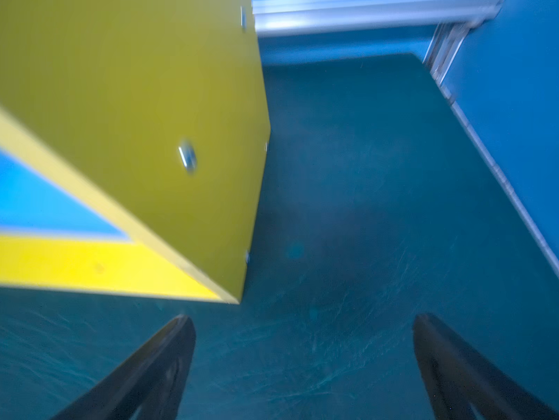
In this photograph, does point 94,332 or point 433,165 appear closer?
point 94,332

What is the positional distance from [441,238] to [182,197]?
241mm

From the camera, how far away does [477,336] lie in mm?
188

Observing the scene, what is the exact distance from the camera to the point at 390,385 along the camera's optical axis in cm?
18.1

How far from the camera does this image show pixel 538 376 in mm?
170

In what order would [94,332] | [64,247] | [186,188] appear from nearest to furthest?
[186,188] < [94,332] < [64,247]

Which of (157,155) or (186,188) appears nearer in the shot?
(157,155)

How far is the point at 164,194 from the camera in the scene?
0.102 meters

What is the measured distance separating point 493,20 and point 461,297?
35.6 centimetres

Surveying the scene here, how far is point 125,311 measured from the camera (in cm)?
22.4

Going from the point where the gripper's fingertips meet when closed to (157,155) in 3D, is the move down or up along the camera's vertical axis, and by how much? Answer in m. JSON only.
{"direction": "up", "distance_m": 0.066}

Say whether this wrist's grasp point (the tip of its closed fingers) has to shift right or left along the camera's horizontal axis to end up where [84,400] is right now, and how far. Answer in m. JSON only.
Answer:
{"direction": "left", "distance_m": 0.055}

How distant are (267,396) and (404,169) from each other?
253mm

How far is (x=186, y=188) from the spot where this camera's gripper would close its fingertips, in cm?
8.0

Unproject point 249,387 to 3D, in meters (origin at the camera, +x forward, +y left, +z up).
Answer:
(0.190, 0.022, -0.126)

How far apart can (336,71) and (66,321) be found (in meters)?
0.432

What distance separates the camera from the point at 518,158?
26.6 centimetres

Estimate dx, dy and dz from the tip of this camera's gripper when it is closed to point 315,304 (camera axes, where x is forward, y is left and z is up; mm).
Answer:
(115, -24, -32)

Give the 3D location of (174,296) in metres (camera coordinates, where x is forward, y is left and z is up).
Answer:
(0.224, 0.093, -0.071)

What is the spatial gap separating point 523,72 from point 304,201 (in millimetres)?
307

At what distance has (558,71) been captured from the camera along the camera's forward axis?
0.720 feet

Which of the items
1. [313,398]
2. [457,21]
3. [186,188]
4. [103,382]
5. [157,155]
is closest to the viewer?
[103,382]

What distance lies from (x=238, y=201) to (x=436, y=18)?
0.364 metres

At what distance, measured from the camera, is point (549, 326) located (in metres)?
0.184

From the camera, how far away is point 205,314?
21.7cm

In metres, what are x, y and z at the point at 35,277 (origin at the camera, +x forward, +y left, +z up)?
(0.239, 0.222, -0.057)

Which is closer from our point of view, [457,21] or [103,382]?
[103,382]
